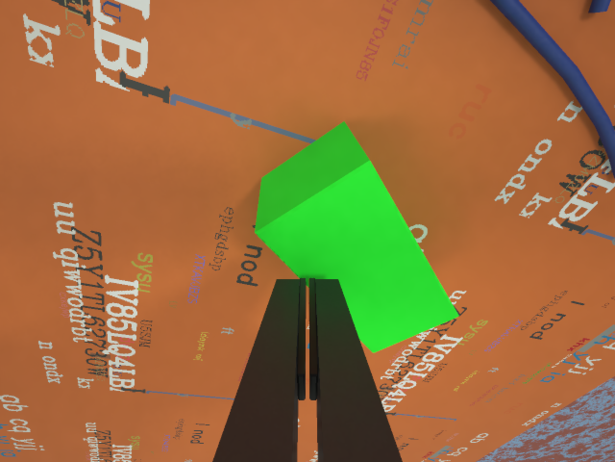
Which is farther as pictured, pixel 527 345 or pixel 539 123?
pixel 527 345

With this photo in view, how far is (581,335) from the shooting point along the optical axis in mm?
205

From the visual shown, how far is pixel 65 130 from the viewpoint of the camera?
0.345 feet

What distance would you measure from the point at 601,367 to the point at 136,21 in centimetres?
36.1

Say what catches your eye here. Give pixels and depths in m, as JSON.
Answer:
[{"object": "box", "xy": [351, 239], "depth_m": 0.091}]

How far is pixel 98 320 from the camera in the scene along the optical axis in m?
0.162

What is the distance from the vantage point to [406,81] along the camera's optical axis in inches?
4.10

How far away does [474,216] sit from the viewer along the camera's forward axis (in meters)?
0.140

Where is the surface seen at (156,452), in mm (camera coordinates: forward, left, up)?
(263, 135, -198)

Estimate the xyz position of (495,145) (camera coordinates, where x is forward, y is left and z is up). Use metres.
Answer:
(0.120, -0.077, 0.035)

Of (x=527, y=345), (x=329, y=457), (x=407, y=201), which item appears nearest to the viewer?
(x=329, y=457)

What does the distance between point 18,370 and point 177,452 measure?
0.509ft

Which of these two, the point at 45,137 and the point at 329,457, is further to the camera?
the point at 45,137

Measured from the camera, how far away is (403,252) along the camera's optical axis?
0.096 metres

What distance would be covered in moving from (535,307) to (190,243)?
20.6cm

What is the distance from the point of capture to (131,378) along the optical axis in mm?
195

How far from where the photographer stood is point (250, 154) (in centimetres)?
11.5

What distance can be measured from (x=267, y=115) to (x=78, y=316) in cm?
14.9
